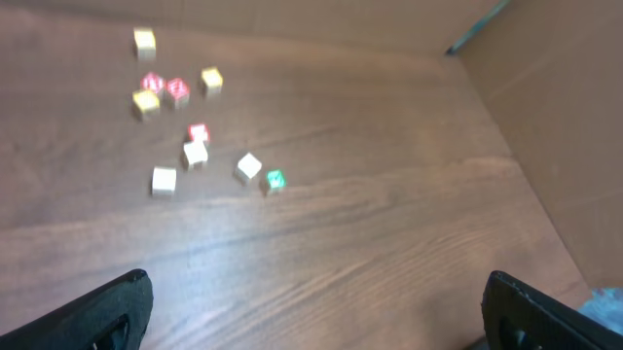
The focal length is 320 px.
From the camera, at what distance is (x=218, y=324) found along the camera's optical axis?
437 mm

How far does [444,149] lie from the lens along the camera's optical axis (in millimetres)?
821

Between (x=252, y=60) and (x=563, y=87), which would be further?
(x=563, y=87)

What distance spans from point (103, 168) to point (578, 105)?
3.505 ft

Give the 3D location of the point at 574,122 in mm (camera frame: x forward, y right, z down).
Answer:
(821, 689, -142)

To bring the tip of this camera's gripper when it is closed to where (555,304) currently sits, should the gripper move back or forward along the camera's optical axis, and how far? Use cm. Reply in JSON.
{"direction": "back", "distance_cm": 2.6}

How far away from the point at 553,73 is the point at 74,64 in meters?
1.09

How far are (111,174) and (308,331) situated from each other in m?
0.38

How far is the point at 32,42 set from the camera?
489 mm

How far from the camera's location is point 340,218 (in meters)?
0.59

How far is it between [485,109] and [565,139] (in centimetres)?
23.4

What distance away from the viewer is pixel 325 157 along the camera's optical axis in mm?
639

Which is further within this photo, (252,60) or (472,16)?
(472,16)

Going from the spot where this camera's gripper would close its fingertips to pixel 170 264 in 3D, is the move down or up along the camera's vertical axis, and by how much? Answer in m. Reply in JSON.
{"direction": "down", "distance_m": 0.091}

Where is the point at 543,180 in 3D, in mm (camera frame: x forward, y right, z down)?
(902, 666, 12)

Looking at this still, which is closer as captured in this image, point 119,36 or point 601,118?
point 119,36

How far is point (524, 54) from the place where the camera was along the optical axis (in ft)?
2.96

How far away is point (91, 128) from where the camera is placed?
1.549ft

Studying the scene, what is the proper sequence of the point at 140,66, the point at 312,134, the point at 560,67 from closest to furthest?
the point at 140,66 < the point at 312,134 < the point at 560,67

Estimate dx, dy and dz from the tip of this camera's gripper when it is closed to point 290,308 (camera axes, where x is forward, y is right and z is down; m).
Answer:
(0.392, -0.033, 0.171)

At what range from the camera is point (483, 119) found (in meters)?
0.97

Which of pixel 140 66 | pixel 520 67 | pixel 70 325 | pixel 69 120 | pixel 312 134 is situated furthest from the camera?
pixel 520 67

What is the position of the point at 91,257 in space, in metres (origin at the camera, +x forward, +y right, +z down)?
(0.406, -0.287, 0.105)

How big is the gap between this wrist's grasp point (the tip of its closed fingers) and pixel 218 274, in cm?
40.9

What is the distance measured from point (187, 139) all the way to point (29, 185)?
0.21 metres

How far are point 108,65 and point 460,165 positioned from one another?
0.80 metres

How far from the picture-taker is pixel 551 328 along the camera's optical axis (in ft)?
0.21
